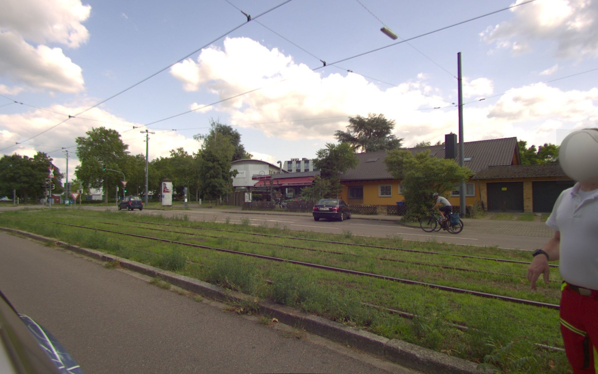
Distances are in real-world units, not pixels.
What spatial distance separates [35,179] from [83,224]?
7604cm

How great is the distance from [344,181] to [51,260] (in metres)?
29.9

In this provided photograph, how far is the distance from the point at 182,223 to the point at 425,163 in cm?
1420

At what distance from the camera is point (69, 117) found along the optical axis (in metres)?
15.3

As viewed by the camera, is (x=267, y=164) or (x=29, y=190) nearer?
(x=267, y=164)

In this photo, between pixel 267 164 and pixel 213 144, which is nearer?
pixel 213 144

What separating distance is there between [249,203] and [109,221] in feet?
52.9

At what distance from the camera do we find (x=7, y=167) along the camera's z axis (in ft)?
237

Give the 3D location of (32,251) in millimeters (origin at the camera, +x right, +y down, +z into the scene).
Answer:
(-7179, 1733, 8507)

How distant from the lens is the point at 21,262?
704cm

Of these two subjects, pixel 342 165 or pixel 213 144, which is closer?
pixel 342 165

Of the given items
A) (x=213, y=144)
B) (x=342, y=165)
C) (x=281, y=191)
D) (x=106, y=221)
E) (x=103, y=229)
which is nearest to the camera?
(x=103, y=229)

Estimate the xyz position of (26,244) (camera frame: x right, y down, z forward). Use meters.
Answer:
(-8.46, 1.79, 9.81)

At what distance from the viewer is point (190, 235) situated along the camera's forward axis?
39.8 ft

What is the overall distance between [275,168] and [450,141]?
49.0 meters

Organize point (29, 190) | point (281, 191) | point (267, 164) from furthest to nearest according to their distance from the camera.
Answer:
point (29, 190)
point (267, 164)
point (281, 191)

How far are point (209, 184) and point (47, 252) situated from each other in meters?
35.9

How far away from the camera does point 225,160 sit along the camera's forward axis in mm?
44704

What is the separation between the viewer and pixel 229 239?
1066 cm

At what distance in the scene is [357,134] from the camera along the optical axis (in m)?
67.3

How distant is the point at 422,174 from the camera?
675 inches

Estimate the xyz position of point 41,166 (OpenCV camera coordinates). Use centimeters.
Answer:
(-6421, -472, 7891)

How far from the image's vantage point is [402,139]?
64457 millimetres
